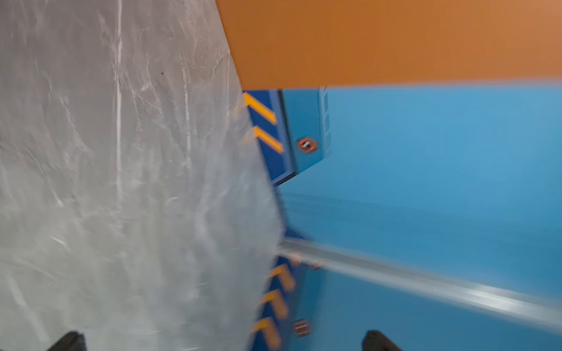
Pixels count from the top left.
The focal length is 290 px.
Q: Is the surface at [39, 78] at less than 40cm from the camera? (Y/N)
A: Y.
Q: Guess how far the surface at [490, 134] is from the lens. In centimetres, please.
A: About 50.9cm.
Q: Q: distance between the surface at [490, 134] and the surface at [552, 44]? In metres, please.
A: About 0.137m.
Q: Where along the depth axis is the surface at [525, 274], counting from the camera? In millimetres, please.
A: About 756mm.
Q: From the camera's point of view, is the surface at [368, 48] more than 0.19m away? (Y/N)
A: Y.
